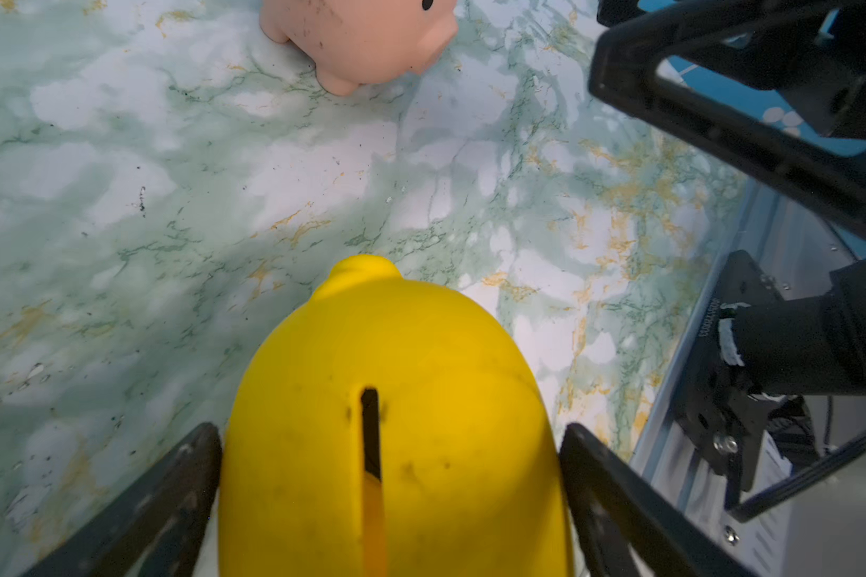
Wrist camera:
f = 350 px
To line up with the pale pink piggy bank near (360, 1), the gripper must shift left.
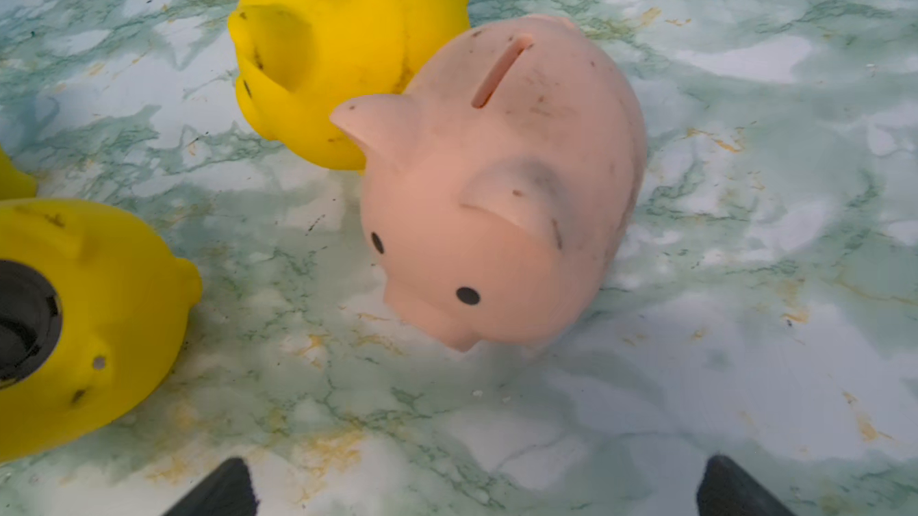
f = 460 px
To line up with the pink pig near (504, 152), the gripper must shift right.
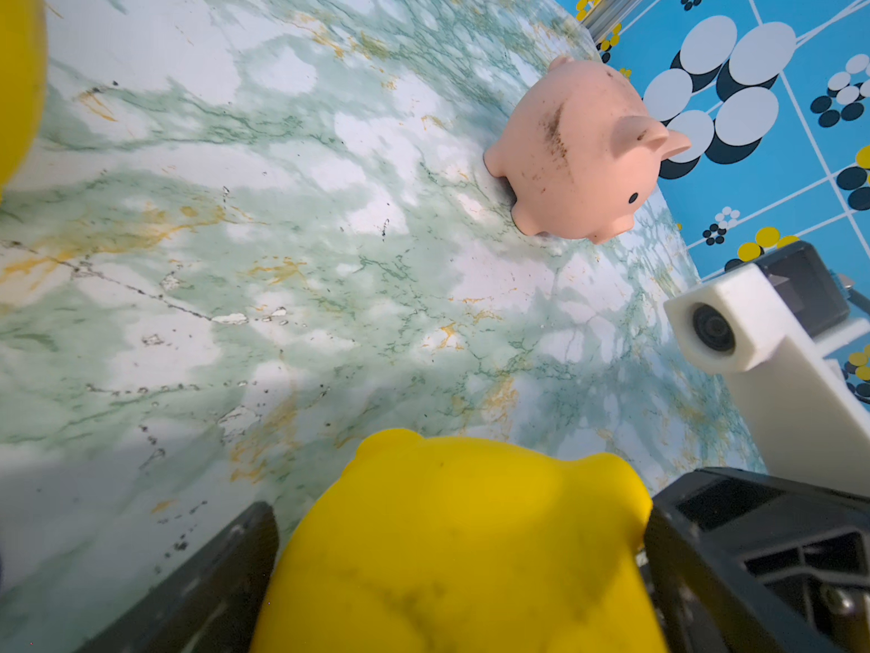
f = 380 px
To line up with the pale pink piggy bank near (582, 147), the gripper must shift right.
